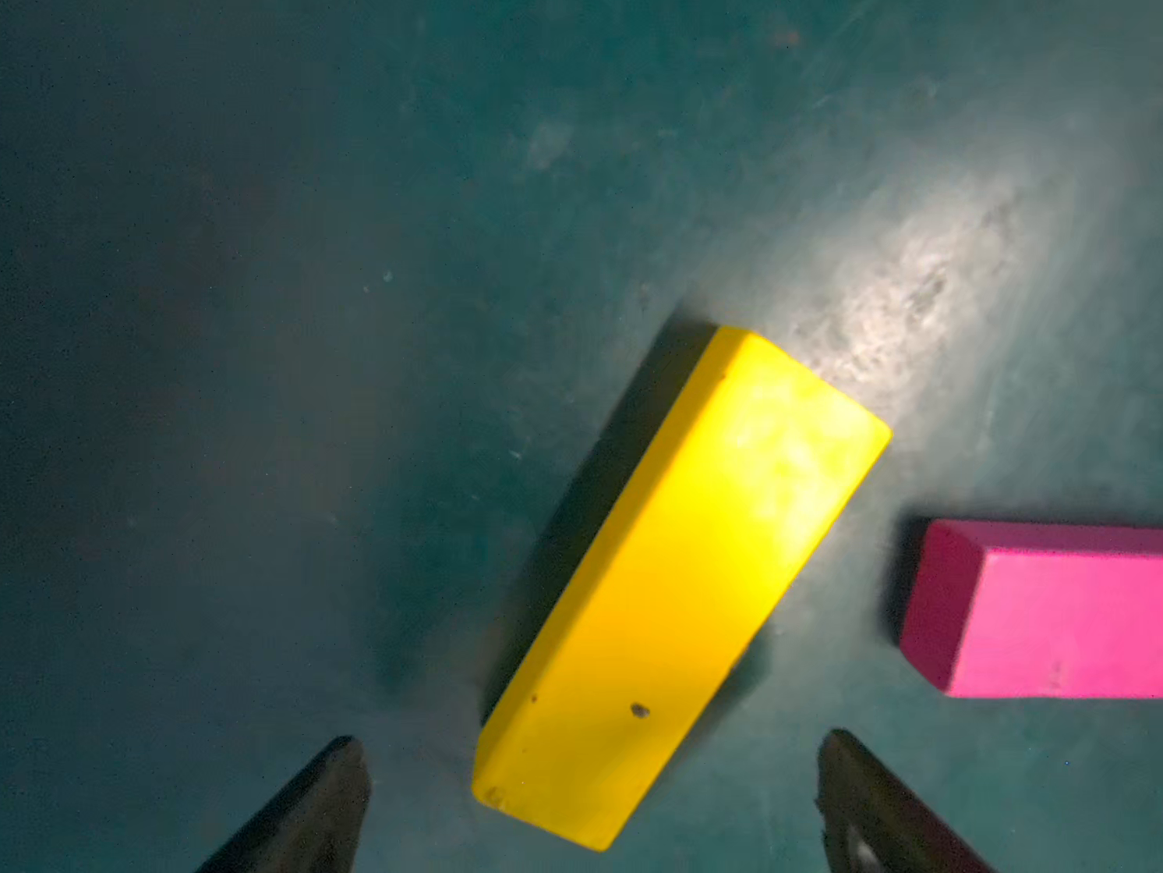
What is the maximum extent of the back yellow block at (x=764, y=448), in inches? My estimate is 3.5 inches.
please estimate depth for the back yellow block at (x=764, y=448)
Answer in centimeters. Estimated at 7.8 centimeters.
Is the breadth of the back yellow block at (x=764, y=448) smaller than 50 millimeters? Yep
